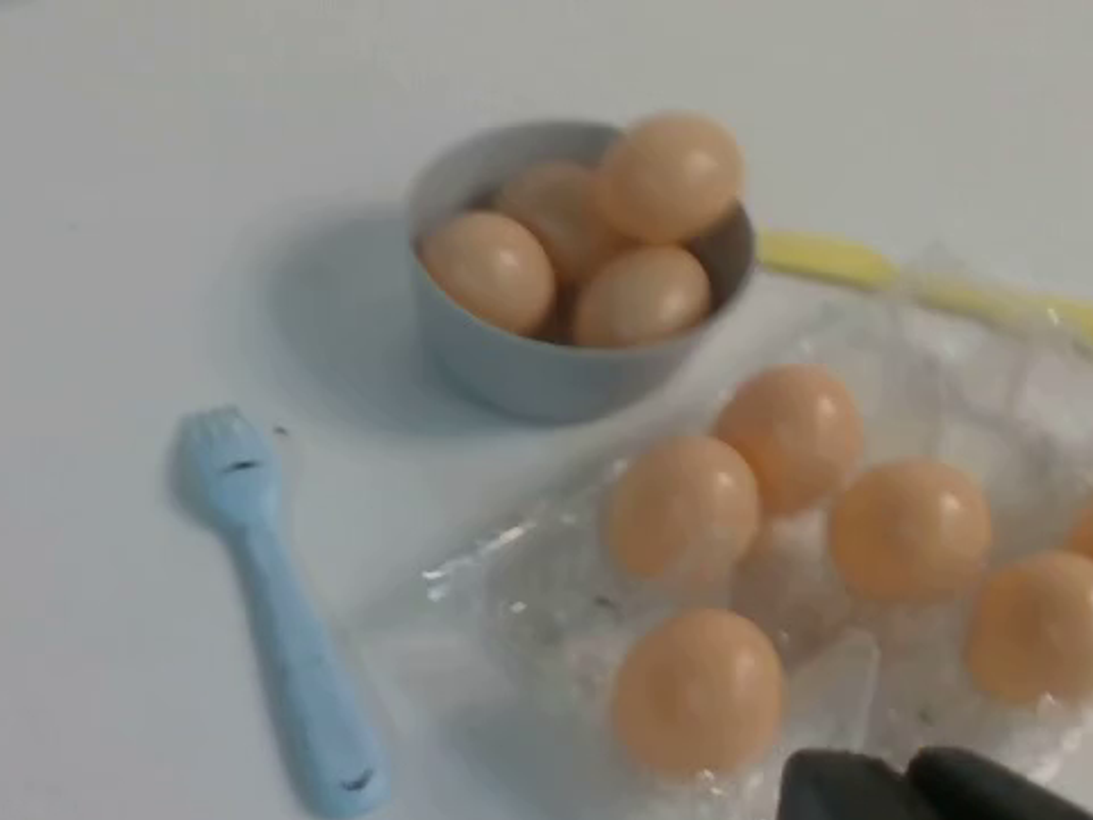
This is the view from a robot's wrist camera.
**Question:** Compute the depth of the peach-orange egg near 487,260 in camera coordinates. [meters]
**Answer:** 0.464 meters

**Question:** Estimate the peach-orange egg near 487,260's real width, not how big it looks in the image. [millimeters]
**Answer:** 47 millimeters

